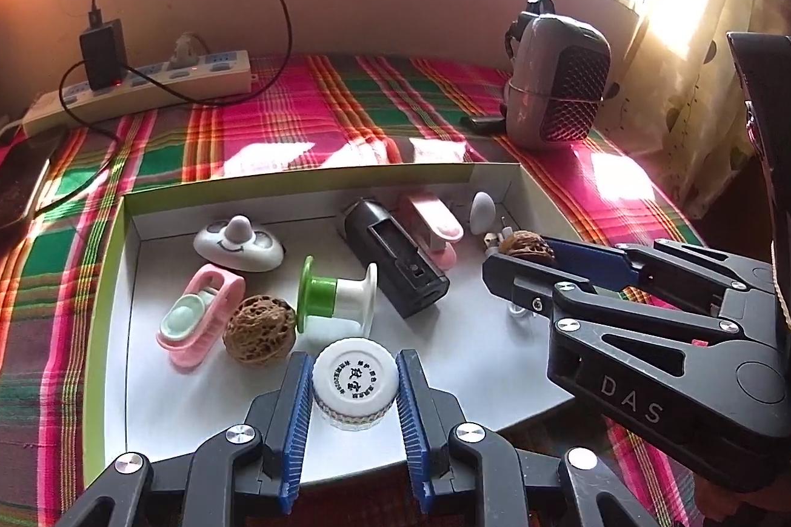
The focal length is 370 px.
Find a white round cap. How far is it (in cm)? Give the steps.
Position in the image: (353, 375)
Edges: (313, 387), (397, 375)
Apparent size = √((397 − 313)² + (387 − 375)²) = 85 px
Real size ≈ 2.6 cm
Distance = focal length × real size ÷ apparent size = 370 × 2.6 ÷ 85 = 11.3 cm
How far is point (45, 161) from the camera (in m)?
0.22
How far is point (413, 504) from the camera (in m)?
0.12
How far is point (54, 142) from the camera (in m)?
0.24
